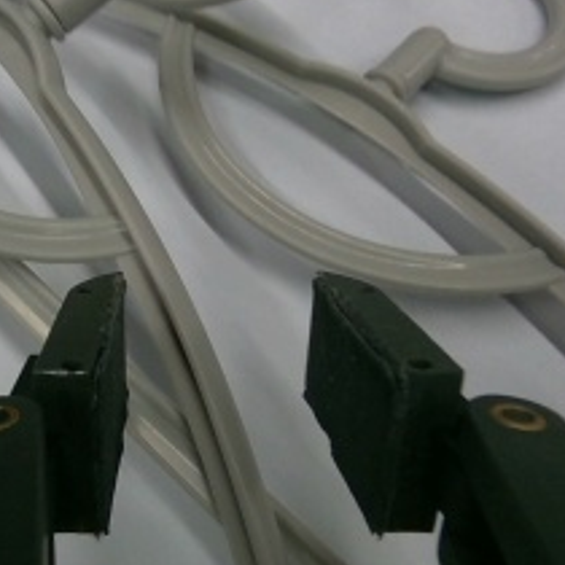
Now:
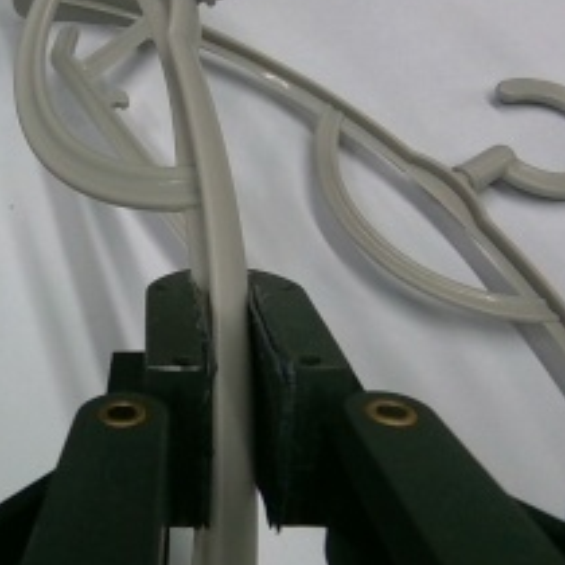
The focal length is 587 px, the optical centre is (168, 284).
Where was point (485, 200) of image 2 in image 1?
[420, 113]
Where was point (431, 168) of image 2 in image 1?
[336, 81]
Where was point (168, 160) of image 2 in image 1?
out of view
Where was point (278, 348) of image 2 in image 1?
on the gripper
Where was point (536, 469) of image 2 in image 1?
out of view
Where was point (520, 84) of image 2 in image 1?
out of view
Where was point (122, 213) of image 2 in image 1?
out of view
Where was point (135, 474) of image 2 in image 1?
on the gripper
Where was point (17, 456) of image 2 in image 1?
out of view
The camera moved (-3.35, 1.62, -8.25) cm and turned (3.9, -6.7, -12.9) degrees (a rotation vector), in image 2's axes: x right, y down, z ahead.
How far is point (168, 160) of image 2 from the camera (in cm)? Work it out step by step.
Same point in image 1: out of view, so can't triangulate
Depth ~ 25.9 cm
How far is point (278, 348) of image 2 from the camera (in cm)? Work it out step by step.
Same point in image 1: it moves with the camera, so can't triangulate
Depth ~ 7.9 cm
